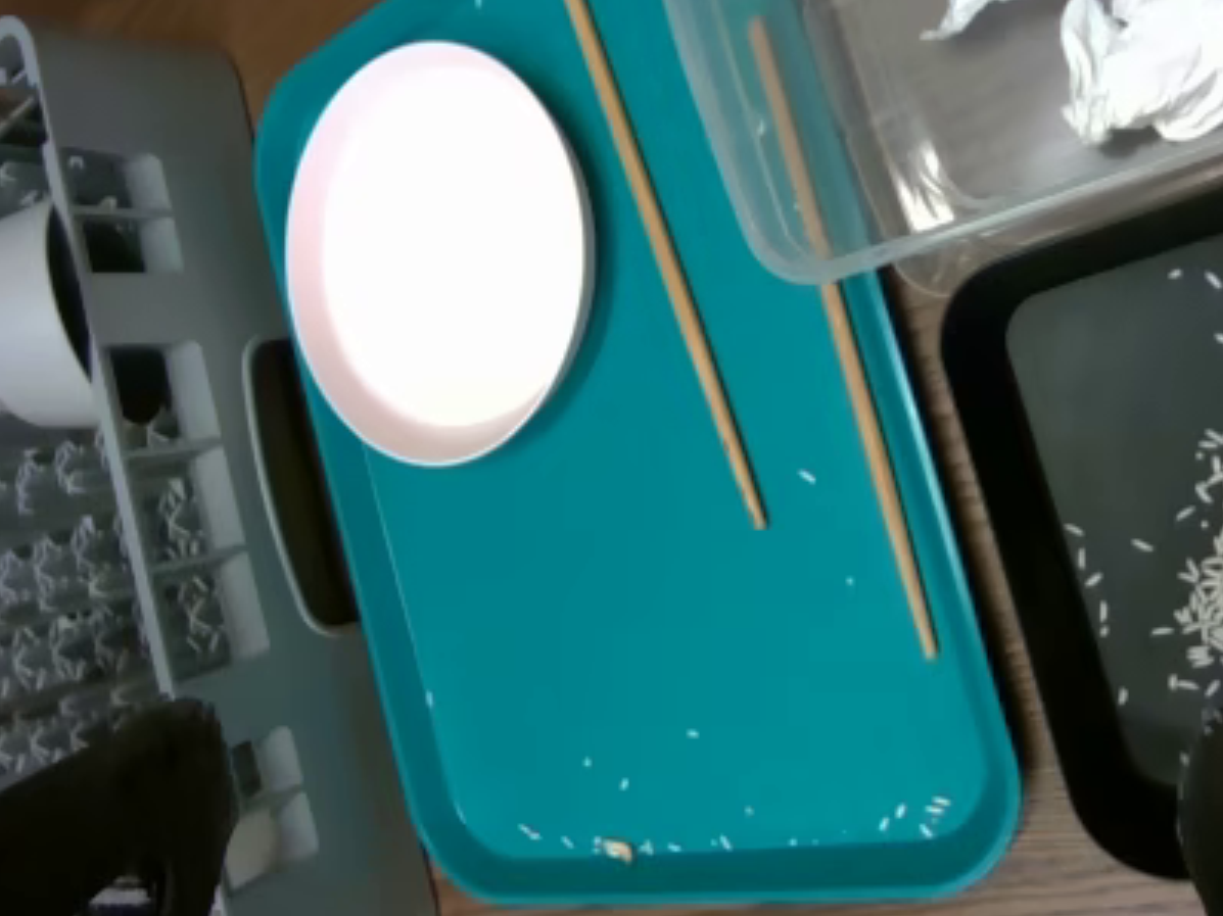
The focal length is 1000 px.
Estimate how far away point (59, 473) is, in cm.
62.6
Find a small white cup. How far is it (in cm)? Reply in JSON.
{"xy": [19, 301], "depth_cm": 43.3}
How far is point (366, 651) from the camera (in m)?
0.507
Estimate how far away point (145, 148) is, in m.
0.482
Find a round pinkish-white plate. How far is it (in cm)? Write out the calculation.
Pixel: (442, 240)
Edges: (439, 44), (439, 464)
Size in the image = 464 − 44 = 420 px
Real size ≈ 18.6 cm
Distance = focal length × real size ÷ size in the image = 1000 × 18.6 ÷ 420 = 44.3 cm
